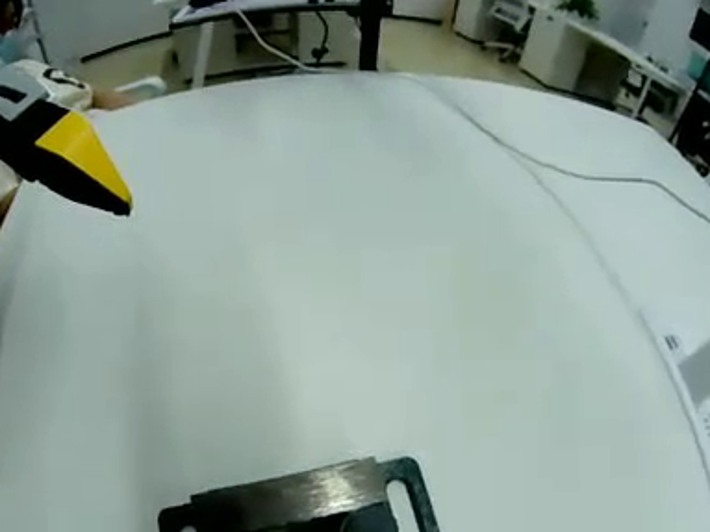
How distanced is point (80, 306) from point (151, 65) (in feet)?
10.535

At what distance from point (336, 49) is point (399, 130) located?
245.2cm

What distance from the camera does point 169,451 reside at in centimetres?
17.4

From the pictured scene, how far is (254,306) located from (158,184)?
0.574ft

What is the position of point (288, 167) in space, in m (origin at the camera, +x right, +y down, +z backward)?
(-0.058, -0.091, -0.349)

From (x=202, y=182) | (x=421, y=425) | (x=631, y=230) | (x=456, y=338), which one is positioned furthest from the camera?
(x=631, y=230)

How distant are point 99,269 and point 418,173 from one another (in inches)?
11.23

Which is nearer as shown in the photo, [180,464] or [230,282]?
[180,464]

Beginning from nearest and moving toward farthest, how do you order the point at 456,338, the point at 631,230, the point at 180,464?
the point at 180,464
the point at 456,338
the point at 631,230

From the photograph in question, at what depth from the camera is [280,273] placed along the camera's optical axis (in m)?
0.264

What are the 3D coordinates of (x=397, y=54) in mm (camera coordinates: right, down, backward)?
(394, -1790, -2956)

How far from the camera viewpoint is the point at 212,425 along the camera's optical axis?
0.616 feet

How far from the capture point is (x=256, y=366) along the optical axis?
215mm

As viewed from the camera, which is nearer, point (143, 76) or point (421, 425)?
point (421, 425)

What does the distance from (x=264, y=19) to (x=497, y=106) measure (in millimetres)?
3293

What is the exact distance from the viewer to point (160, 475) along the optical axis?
16.4 cm

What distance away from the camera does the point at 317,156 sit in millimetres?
364

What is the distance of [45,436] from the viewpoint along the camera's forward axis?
6.47 inches

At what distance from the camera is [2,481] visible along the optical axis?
13.8cm

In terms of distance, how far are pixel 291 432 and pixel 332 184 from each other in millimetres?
215

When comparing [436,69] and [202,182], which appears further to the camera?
[436,69]

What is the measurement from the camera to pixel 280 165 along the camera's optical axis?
349 millimetres

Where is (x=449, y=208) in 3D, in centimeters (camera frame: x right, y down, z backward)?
(8.1, -5.2, -33.3)
